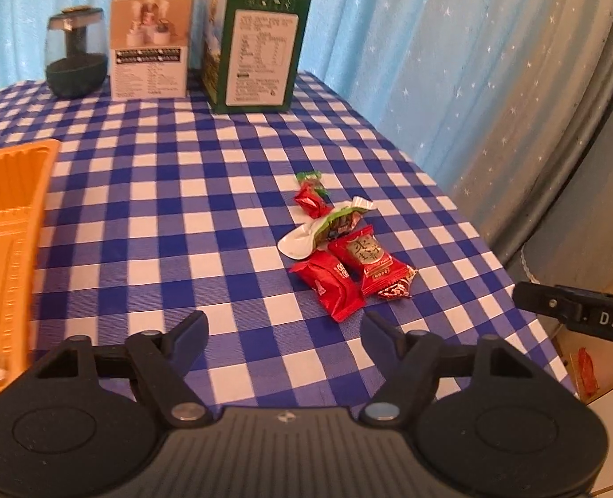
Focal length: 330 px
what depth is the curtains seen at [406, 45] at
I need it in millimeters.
713
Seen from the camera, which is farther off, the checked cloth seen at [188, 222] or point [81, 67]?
point [81, 67]
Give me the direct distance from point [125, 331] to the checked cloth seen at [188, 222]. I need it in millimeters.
130
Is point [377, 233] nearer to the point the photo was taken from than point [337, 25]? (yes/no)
yes
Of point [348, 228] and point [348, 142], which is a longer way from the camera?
point [348, 142]
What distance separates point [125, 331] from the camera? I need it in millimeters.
222
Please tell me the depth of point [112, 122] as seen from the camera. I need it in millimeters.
402
